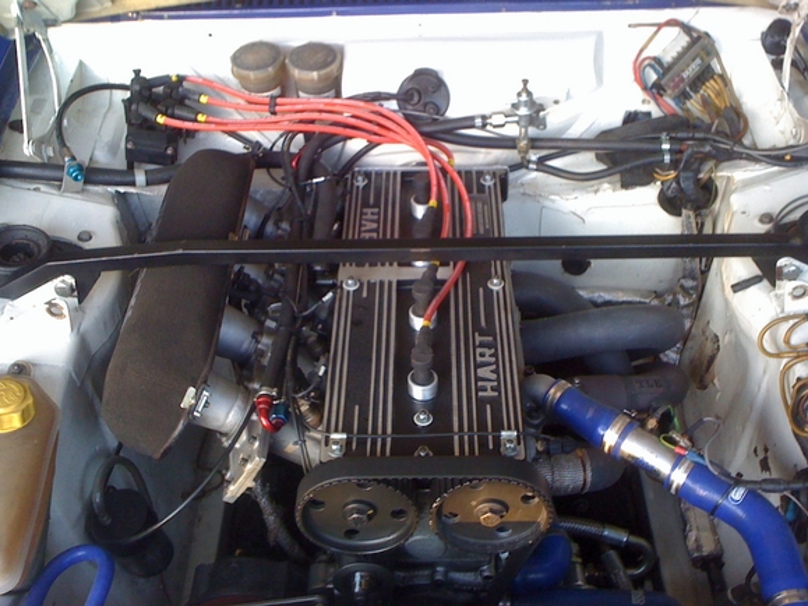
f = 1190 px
The Euclidean distance from the cylindrical canister at <316, 70> to the red wire at <353, 129> measures 0.1 m.
From where the picture was taken, pixel <758, 53> is about 1.6 m away.
The picture puts the cylindrical canister at <316, 70> at a depth of 1.6 m.
The estimated depth of the red wire at <353, 129> from the camera is 1.6 m.
Pixel <4, 63> appears at a camera distance of 1.6 m.
The distance separating pixel <758, 53> and pixel <374, 201> is roughly 0.6 m.
From where the picture was taken, pixel <434, 41> is about 1.7 m away.
